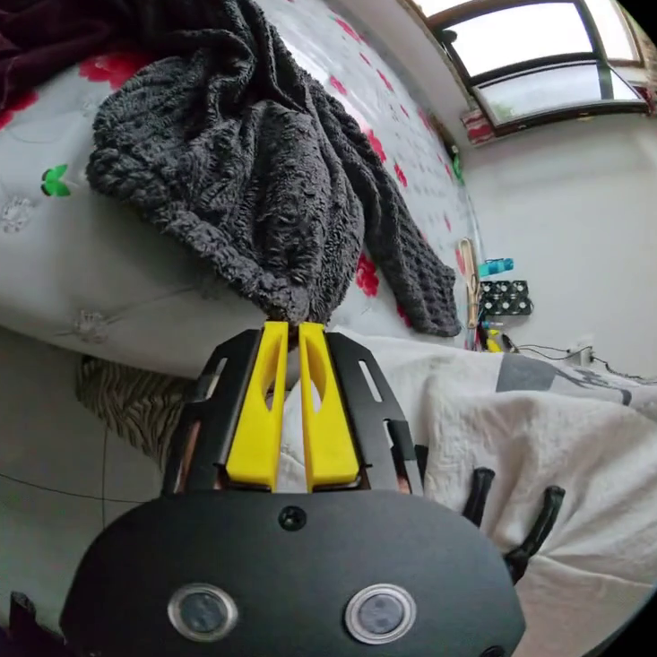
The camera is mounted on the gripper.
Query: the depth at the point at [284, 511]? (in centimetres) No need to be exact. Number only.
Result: 5
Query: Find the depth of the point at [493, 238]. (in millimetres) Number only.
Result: 1793
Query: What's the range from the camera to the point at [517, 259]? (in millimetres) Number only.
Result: 1635
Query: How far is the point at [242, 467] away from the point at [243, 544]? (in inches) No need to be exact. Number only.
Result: 1
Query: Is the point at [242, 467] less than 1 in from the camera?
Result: Nope.
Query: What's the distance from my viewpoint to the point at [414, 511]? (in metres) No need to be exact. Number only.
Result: 0.05
